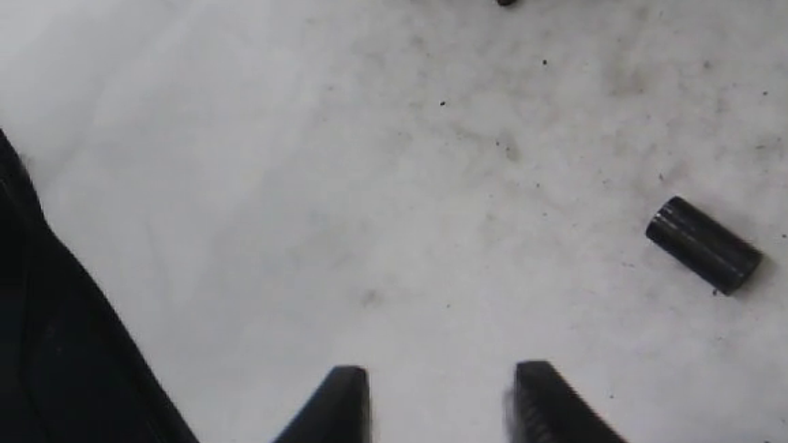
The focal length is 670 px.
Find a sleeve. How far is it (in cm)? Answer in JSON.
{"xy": [702, 246], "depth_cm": 22.2}
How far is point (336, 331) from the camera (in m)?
0.300
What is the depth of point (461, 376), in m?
0.270
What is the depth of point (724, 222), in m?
0.231
